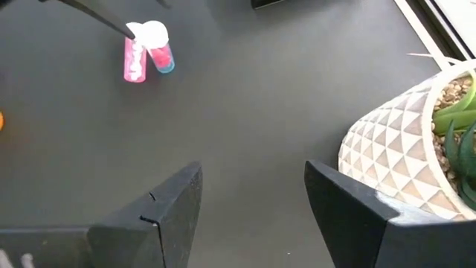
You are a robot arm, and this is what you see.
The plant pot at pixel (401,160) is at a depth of 6.7 in.
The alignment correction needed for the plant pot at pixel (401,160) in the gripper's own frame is 4.2 in to the right and 0.9 in down.
